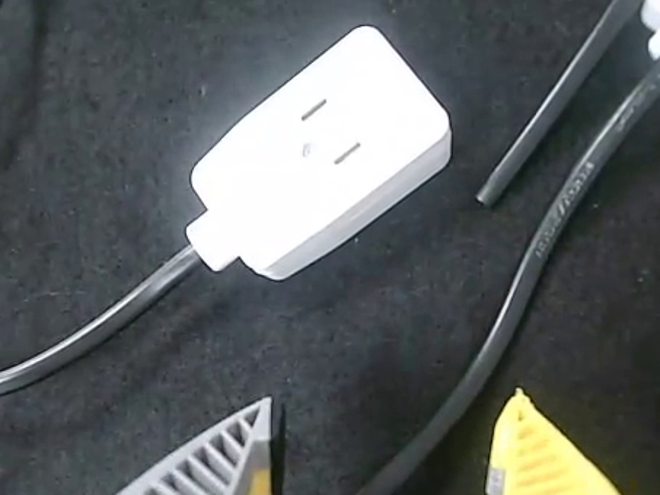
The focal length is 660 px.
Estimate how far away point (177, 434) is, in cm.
15.2
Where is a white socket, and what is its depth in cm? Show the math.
Position in the image: (319, 152)
Opposite edges: (199, 257), (420, 80)
Size in pixels = sqrt((420 - 199)^2 + (257 - 80)^2) = 283 px
True size: about 5.7 cm
Depth = focal length * true size / size in pixels = 660 * 5.7 / 283 = 13.3 cm
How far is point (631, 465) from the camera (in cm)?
12.8
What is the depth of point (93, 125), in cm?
17.0
